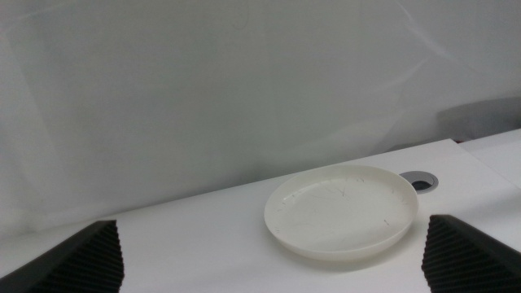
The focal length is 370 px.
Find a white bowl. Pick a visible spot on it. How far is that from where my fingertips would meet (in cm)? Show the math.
Where the fingertips would meet: at (277, 247), depth ~ 11.9 cm
White bowl: at (342, 209), depth ~ 45.7 cm
Forward = object depth - fingertip depth = 45.7 - 11.9 = 33.8 cm
Right of the fingertips ~ 10.1 cm
Down from the fingertips ~ 4.4 cm
Straight-line distance = sqrt(forward**2 + right**2 + down**2) = sqrt(33.8**2 + 10.1**2 + 4.4**2) = 35.6 cm
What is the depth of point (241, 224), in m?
0.486
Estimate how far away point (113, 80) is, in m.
0.518
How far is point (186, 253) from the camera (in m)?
0.456
